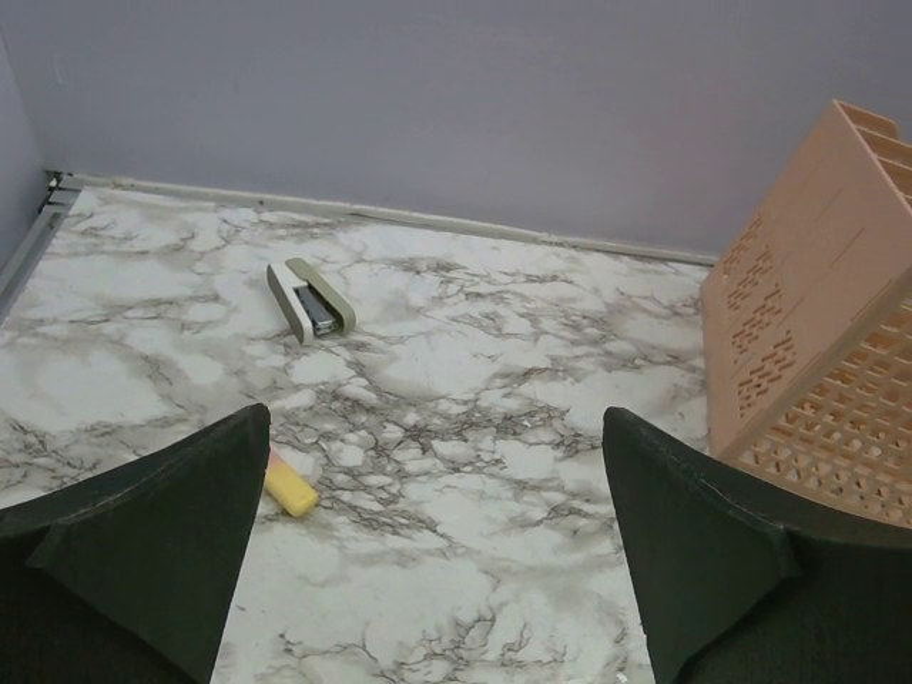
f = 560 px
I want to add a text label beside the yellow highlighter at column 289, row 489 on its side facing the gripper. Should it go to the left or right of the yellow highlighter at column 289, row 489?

Right.

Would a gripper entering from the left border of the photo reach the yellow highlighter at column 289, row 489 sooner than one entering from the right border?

Yes.

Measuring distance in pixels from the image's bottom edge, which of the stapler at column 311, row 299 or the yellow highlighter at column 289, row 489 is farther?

The stapler.

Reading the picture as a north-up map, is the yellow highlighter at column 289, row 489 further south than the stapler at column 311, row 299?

Yes.

